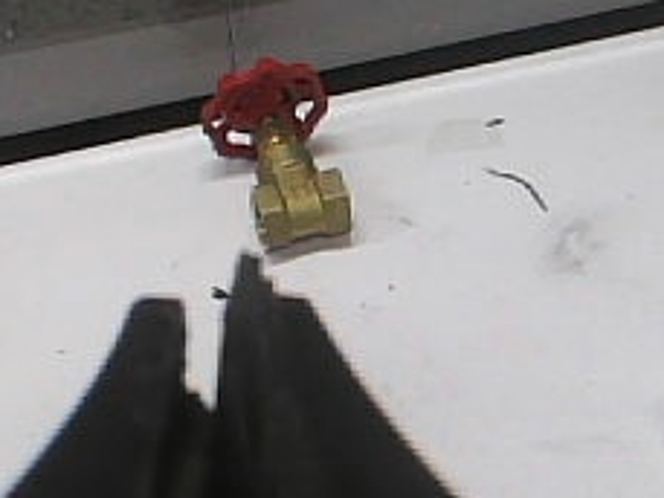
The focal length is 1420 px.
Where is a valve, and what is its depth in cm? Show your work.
Location: (268, 108)
Opposite edges: (254, 66), (293, 242)
Size in the image = √((293 − 254)² + (242 − 66)²) = 180 px
Actual size ≈ 7.2 cm
Distance = focal length × actual size ÷ size in the image = 1420 × 7.2 ÷ 180 = 56.8 cm
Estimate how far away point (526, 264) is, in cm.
50.8
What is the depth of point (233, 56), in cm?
60.5
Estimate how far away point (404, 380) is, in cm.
46.4
